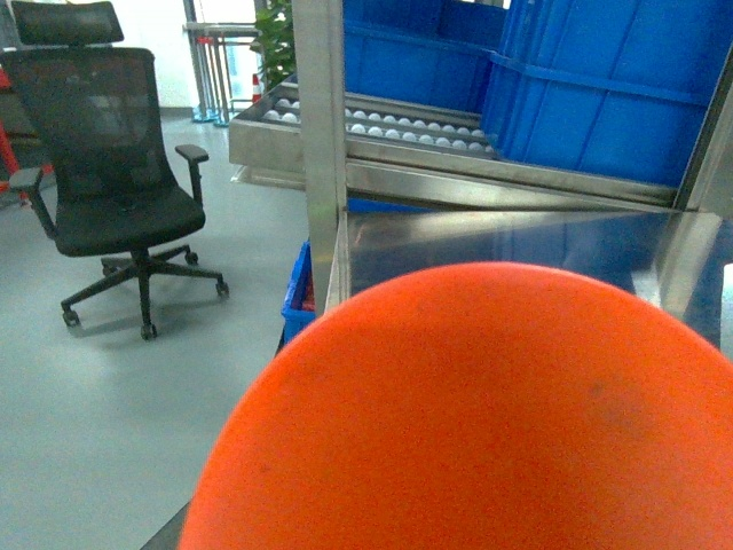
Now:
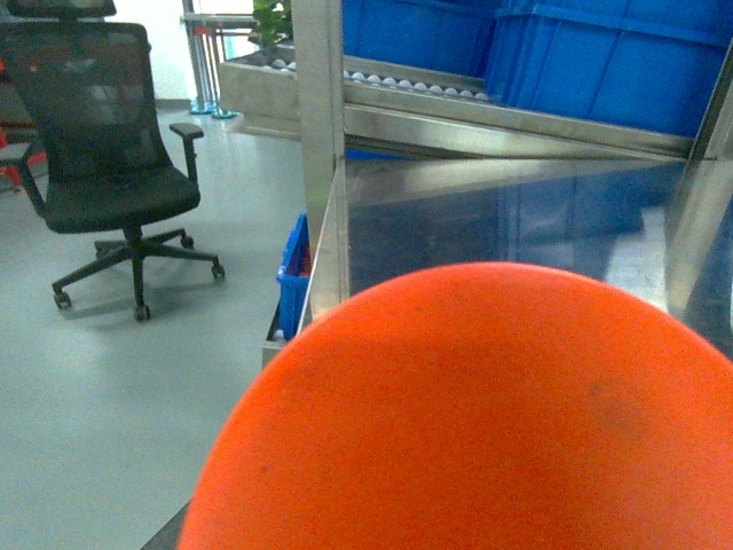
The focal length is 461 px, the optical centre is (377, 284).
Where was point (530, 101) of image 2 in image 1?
[523, 152]
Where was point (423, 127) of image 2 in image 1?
[421, 181]
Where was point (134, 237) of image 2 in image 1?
[141, 257]
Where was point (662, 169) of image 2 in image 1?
[647, 218]
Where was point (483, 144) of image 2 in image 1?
[479, 197]
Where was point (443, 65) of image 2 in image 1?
[442, 101]
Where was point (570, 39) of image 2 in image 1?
[560, 97]
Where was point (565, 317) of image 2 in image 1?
on the gripper
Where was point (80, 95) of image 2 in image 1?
[89, 119]
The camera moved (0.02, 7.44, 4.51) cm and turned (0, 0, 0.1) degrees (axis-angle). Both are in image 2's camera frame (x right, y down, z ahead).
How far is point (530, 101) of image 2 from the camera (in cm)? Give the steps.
Match in image 1: (523, 152)
Lens distortion: small
Corrected for the turn = (523, 152) rotated by (0, 0, -0.1) degrees = (523, 152)
Parallax in y = 152 - 101 = 51 px
Pixels from centre = 152 - 284 = -132 px
Depth = (focal length * move down - pixels from centre * move ahead) / parallax = (461 * 7.44 - (-132) * 4.51) / 51 = (3429.84 - (-595.32)) / 51 = 4025.16 / 51 = 78.9 cm
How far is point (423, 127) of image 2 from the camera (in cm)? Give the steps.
Match in image 1: (421, 181)
Lens distortion: small
Corrected for the turn = (421, 181) rotated by (0, 0, -0.1) degrees = (421, 181)
Parallax in y = 181 - 127 = 54 px
Pixels from centre = 181 - 284 = -103 px
Depth = (focal length * move down - pixels from centre * move ahead) / parallax = (461 * 7.44 - (-103) * 4.51) / 54 = (3429.84 - (-464.53)) / 54 = 3894.37 / 54 = 72.1 cm
